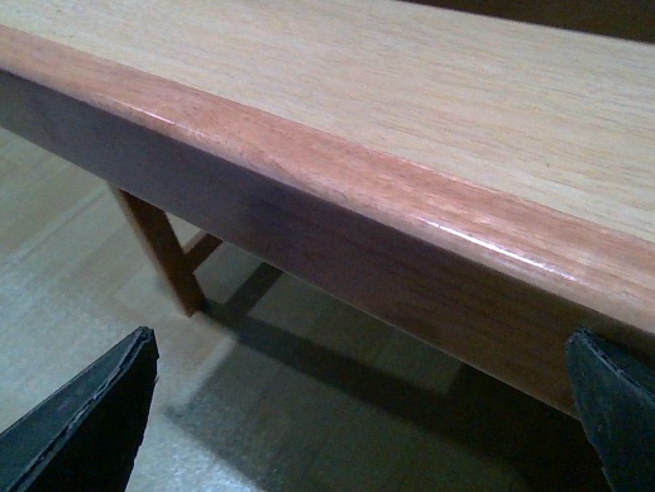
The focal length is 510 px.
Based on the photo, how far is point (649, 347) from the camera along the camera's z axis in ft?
0.309

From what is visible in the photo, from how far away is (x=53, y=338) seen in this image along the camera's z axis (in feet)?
2.963

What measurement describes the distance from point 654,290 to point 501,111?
89 millimetres

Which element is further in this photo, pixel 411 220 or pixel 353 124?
pixel 353 124

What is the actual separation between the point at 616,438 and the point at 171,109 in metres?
0.133

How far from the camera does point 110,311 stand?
930 millimetres

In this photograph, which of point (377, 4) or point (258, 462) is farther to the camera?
point (258, 462)

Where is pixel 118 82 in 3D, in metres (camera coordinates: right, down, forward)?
(-0.067, -0.052, 0.158)

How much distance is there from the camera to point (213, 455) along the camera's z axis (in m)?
0.779

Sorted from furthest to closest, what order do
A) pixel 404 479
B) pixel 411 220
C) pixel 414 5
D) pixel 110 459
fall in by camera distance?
pixel 404 479 > pixel 414 5 > pixel 411 220 > pixel 110 459

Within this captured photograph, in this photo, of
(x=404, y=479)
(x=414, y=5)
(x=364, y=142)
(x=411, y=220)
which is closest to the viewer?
(x=411, y=220)

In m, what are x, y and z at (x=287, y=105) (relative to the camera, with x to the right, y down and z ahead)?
(-0.014, -0.050, 0.178)

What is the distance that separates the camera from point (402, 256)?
0.382 ft

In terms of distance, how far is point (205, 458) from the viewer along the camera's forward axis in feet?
2.554

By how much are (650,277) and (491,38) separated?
0.135 metres

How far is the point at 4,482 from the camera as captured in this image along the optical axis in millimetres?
61

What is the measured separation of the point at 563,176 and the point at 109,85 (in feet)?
0.462

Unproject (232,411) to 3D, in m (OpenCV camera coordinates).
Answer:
(-0.155, 0.268, 0.817)

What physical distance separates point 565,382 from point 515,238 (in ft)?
0.118

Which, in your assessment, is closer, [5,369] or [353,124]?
[353,124]

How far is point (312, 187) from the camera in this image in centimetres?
12.0

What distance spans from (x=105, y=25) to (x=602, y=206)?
22.6 cm

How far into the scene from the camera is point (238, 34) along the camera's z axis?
0.217 meters
